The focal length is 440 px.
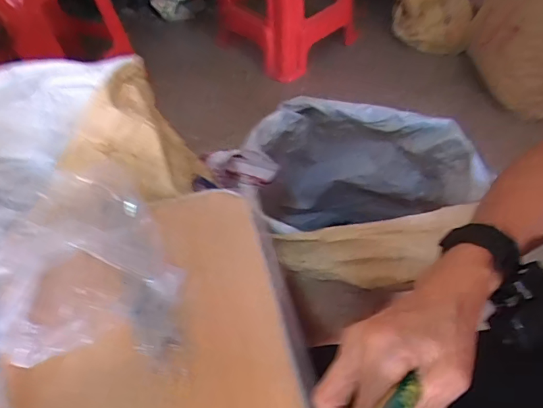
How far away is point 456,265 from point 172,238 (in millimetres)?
257

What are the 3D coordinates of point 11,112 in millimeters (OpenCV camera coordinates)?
(-310, -109, 530)

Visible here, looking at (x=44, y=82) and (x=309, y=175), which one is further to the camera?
(x=309, y=175)

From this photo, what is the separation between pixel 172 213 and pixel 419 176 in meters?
0.469

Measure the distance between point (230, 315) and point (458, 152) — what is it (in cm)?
40.4

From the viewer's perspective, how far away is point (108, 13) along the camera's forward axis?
4.556 feet

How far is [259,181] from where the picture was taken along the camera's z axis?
22.67 inches

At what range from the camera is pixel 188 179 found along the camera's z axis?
509 mm

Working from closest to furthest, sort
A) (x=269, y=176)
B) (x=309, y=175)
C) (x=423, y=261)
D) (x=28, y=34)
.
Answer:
(x=423, y=261) < (x=269, y=176) < (x=309, y=175) < (x=28, y=34)

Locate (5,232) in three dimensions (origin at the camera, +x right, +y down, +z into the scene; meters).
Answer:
(-0.239, 0.026, 0.399)

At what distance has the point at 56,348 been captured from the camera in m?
0.343

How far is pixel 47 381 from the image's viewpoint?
348 millimetres

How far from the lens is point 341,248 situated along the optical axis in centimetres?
50.1

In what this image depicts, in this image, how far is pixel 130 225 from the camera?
401 mm

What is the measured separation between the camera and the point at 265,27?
1.737 m

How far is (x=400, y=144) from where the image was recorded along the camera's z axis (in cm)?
72.3

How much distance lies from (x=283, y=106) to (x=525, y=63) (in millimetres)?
947

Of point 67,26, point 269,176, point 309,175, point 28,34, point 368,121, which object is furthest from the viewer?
point 67,26

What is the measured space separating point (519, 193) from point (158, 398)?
332 mm

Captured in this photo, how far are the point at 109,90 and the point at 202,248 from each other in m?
0.181

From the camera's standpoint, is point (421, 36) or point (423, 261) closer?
point (423, 261)

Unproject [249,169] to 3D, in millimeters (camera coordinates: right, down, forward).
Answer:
(-29, -45, 582)

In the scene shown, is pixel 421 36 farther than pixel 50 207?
Yes
